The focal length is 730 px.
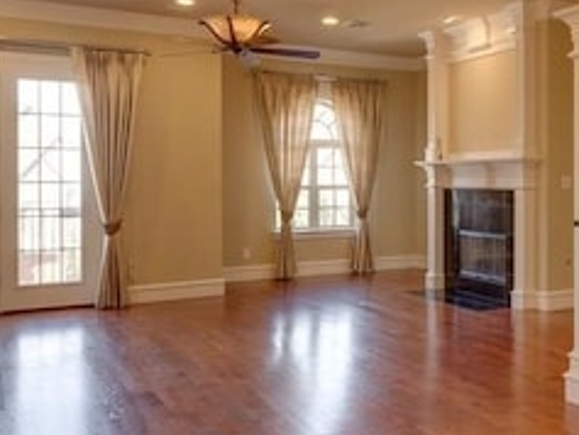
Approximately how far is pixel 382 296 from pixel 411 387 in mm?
3534

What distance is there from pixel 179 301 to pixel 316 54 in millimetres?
3274

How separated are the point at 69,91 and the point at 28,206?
119cm

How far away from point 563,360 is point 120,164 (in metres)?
4.84

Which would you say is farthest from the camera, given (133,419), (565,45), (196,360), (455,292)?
(455,292)

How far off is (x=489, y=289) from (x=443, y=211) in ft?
4.05

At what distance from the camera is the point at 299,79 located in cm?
952

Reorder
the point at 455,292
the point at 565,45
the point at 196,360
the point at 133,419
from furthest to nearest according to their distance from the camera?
the point at 455,292 → the point at 565,45 → the point at 196,360 → the point at 133,419

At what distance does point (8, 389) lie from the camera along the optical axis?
502 centimetres

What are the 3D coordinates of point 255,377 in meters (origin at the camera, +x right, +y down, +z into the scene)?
(-0.18, 1.04, 4.97)

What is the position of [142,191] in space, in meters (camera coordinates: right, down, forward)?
(-1.44, -0.29, 8.18)

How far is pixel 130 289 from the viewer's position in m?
8.10

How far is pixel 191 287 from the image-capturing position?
27.6 feet

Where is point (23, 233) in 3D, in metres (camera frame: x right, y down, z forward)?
(-2.45, 0.13, 7.81)

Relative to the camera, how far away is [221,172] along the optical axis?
28.5ft

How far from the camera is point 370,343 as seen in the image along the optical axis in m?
5.81

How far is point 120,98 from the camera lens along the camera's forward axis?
785 cm

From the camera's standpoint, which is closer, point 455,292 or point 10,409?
point 10,409

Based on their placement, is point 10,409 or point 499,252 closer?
point 10,409

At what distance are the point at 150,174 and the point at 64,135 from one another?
88cm

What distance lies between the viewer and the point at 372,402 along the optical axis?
4.28 m

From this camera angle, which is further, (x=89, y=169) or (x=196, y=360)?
(x=89, y=169)

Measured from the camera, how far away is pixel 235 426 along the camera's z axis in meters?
4.03
